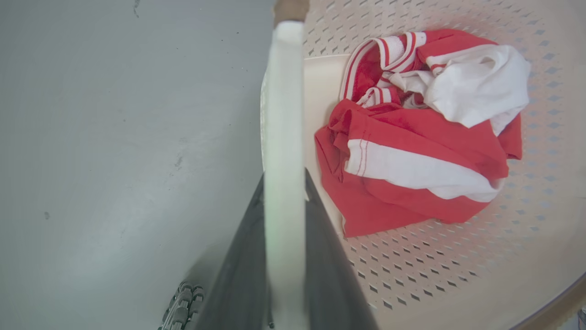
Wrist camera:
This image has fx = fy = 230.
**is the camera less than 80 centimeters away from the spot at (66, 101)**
yes

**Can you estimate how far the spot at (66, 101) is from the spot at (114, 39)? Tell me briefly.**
Close to 13.3 centimeters.

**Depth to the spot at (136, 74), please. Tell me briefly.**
The camera is 38.7 centimeters from the spot at (136, 74).

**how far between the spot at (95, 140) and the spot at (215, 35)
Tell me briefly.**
About 28.3 centimeters.

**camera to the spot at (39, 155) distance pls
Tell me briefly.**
I'd say 36.2 centimeters.

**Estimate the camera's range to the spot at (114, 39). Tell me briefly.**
Roughly 37.3 centimeters from the viewpoint.

